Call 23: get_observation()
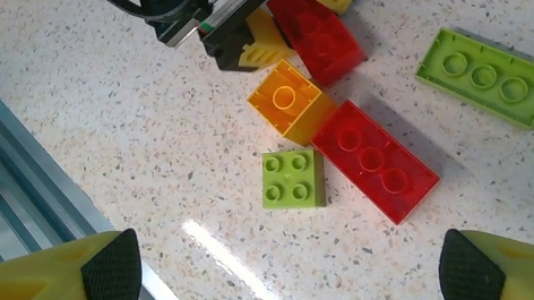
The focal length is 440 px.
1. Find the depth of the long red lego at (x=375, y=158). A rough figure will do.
23 cm.
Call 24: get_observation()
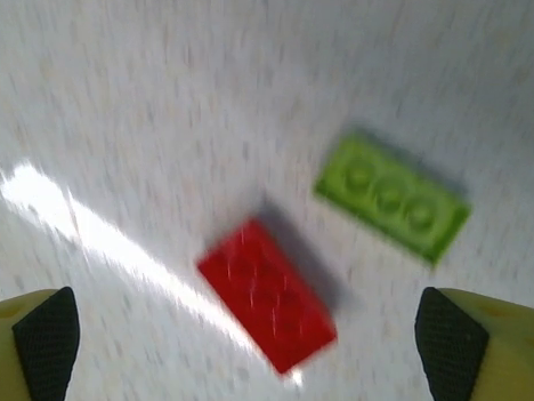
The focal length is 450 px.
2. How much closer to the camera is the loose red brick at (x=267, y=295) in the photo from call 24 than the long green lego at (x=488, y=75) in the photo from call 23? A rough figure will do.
4 cm.
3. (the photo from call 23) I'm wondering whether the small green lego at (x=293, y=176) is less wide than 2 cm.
No.
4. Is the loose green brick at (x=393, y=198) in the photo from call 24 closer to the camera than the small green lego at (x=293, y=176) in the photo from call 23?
Yes.
